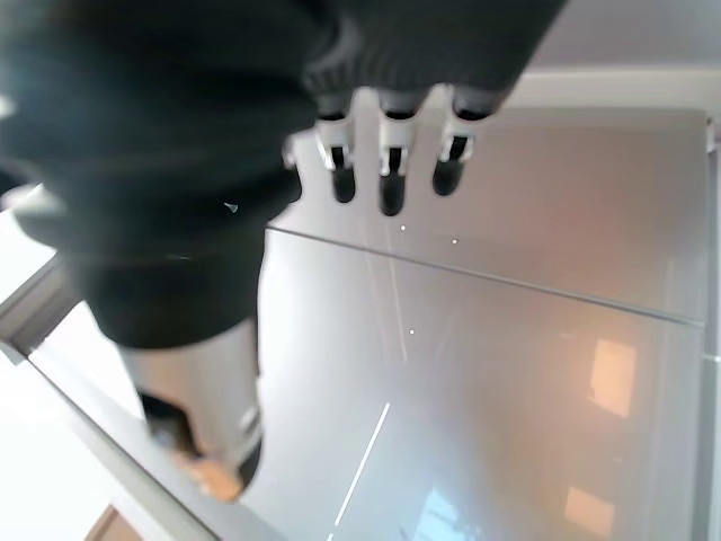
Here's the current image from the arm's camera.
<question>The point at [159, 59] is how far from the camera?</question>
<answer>About 44mm from the camera.</answer>
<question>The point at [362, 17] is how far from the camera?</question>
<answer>About 64mm from the camera.</answer>
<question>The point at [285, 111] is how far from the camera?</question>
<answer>About 60mm from the camera.</answer>
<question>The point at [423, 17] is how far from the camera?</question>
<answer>About 70mm from the camera.</answer>
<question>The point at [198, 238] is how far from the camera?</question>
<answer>About 51mm from the camera.</answer>
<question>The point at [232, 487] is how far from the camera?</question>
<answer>About 93mm from the camera.</answer>
